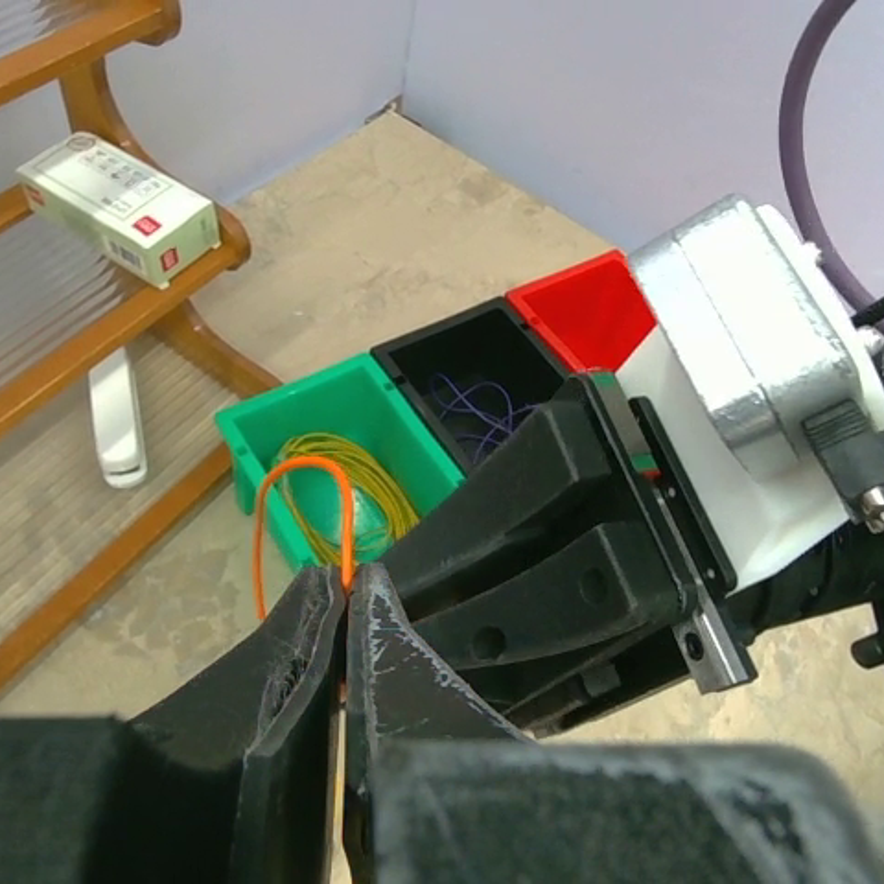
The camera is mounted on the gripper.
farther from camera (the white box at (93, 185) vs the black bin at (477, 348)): the black bin
